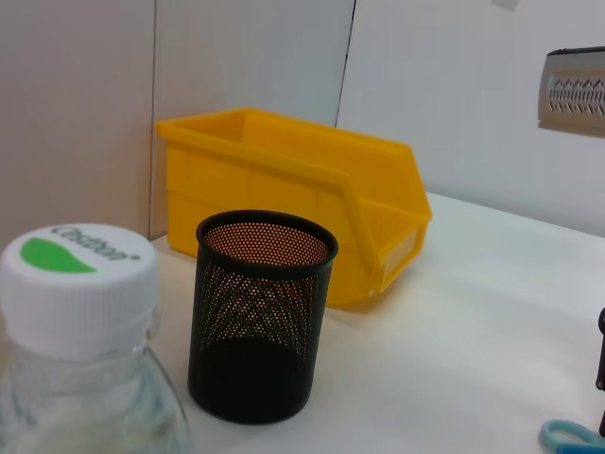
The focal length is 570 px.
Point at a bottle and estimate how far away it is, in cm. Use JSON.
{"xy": [87, 390], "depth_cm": 12.4}
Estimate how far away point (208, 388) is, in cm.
33.1
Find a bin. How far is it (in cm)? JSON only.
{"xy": [263, 169], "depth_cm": 44.7}
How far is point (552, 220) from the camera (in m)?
0.777
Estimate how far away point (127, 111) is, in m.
0.476
